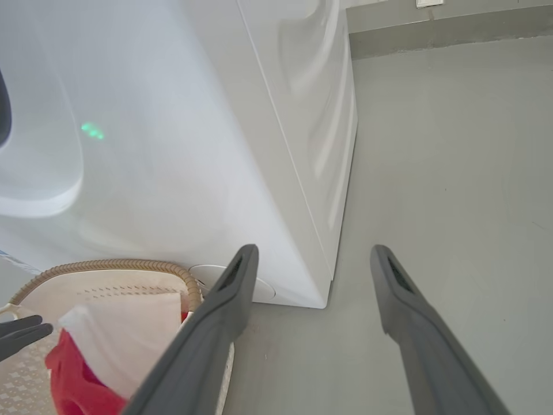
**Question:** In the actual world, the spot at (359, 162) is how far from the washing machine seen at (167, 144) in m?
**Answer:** ~0.379 m

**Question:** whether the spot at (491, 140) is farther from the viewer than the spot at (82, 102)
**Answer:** Yes

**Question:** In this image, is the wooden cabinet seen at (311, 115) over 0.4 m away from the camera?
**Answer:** Not in view

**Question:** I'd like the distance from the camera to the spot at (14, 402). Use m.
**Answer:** ~0.337 m

